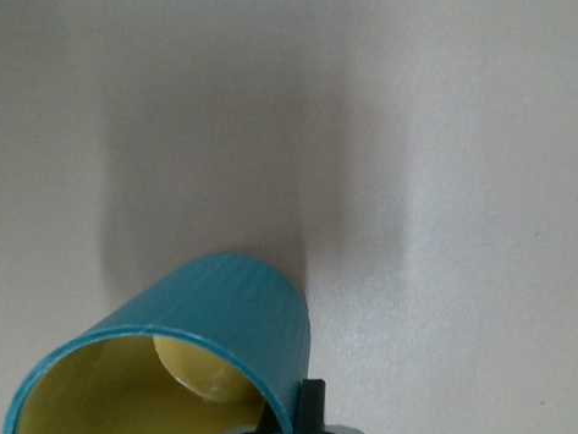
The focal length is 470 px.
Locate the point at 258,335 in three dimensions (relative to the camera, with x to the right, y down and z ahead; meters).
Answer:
(-0.009, 0.036, 0.145)

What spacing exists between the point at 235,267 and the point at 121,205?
0.061 meters

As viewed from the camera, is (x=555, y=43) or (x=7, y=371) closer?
(x=555, y=43)

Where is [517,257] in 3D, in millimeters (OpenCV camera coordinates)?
(103, 18, 206)

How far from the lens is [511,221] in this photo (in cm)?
20.4

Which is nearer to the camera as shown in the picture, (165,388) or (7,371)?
(165,388)

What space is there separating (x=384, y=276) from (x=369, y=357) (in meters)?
0.039

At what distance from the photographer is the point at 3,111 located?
0.211 metres

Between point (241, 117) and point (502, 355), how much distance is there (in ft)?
0.530

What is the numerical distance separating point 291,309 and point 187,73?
0.352 feet

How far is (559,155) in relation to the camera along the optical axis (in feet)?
0.650

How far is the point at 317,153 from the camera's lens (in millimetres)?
205

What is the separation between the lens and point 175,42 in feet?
0.663

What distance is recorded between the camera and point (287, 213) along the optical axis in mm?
210

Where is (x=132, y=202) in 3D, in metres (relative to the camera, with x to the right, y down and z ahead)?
(-0.068, -0.006, 0.213)

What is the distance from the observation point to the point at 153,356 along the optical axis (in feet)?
0.691

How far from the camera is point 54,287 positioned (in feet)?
0.727

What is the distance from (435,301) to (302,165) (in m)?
0.086

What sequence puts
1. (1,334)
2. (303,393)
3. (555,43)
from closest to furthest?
(303,393) → (555,43) → (1,334)

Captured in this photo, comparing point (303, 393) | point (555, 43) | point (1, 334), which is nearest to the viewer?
point (303, 393)

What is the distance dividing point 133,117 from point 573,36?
189 millimetres

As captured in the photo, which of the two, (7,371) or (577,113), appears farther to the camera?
(7,371)

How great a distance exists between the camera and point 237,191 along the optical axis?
210mm
